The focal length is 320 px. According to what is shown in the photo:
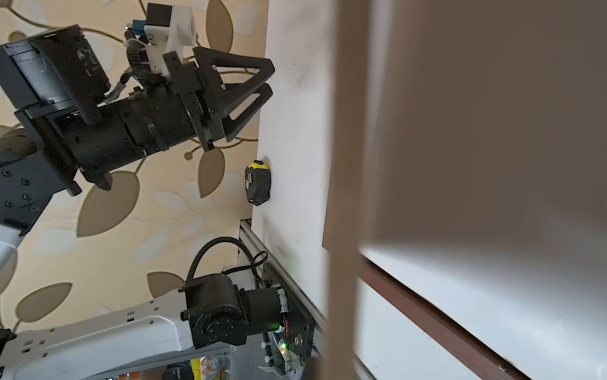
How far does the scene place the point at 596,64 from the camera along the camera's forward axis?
15.8 centimetres

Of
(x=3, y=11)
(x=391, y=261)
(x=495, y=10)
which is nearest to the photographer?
(x=495, y=10)

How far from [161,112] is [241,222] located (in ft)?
1.65

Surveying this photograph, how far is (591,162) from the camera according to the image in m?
0.16

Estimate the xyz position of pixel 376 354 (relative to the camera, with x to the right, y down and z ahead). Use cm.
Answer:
(7.6, 15.6, 31.8)

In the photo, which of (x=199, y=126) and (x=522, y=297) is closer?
(x=522, y=297)

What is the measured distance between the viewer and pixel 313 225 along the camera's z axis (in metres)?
0.45

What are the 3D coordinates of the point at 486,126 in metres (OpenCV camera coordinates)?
(0.129, -0.042, 0.215)

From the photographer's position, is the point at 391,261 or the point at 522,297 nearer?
the point at 522,297

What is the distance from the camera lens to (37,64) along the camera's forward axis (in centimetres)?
27.9

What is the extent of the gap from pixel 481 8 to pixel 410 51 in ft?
0.23

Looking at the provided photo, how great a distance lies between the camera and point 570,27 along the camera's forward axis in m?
0.17

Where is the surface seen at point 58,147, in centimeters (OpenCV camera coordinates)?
(-22.0, -3.6, 30.7)

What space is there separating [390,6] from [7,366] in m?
0.54

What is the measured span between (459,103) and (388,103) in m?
0.08

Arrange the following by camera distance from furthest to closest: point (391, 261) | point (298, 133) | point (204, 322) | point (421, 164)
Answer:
point (298, 133) → point (204, 322) → point (391, 261) → point (421, 164)

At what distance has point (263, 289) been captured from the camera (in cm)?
50.9

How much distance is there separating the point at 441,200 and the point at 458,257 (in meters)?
0.04

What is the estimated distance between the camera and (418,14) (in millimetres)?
277

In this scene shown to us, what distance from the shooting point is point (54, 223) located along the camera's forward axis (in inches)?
25.85

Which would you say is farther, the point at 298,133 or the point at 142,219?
the point at 142,219

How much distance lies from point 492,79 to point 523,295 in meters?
0.14

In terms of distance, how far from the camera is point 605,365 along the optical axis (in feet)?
0.49
